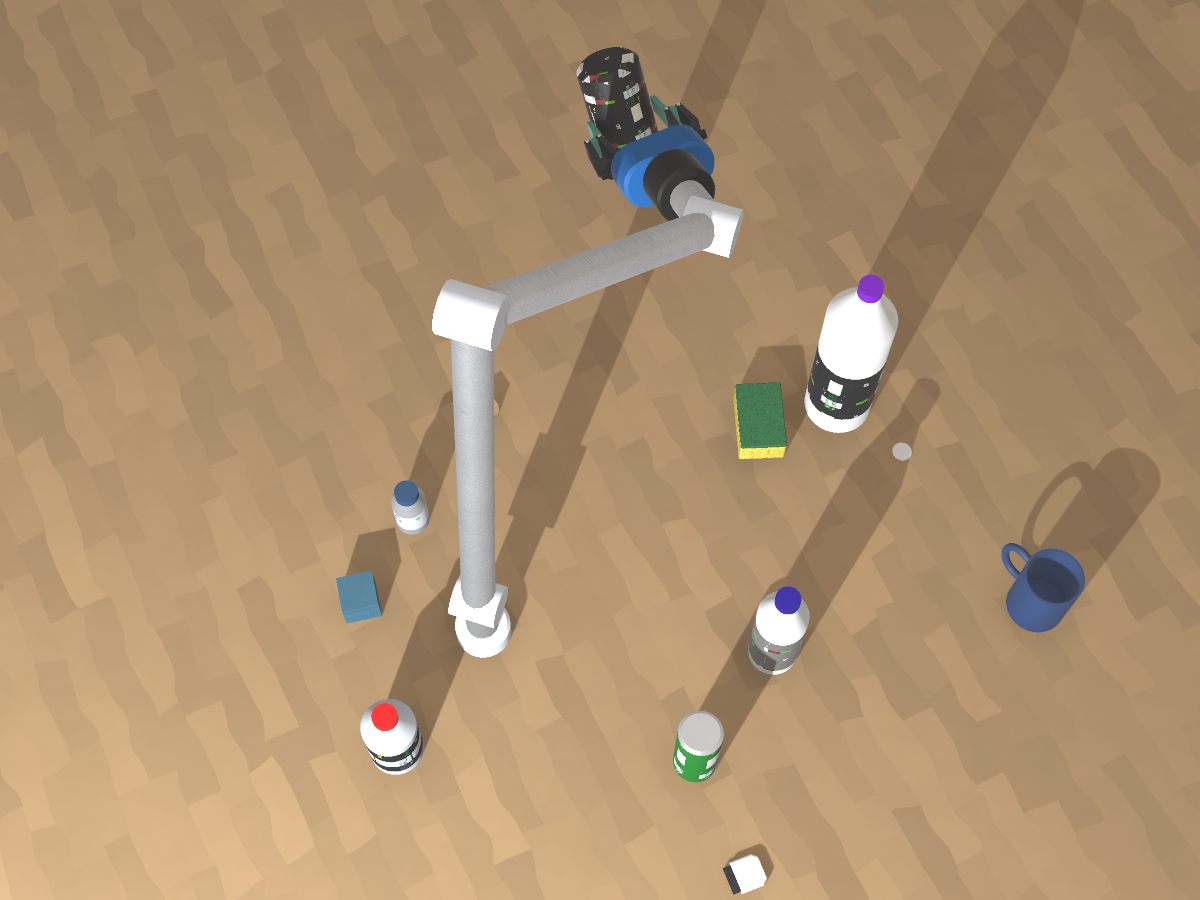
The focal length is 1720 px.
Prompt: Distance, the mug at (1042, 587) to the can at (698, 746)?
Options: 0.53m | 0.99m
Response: 0.53m

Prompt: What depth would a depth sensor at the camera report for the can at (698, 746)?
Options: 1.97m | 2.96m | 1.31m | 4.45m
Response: 1.97m

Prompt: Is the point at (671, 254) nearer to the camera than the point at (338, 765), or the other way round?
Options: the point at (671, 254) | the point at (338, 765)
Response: the point at (671, 254)

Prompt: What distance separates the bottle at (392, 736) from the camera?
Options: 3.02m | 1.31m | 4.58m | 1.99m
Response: 1.99m

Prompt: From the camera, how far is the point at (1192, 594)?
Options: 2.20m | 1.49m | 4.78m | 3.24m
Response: 2.20m

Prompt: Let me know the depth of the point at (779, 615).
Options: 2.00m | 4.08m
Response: 2.00m

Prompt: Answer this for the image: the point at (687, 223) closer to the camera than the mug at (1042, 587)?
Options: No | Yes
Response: Yes

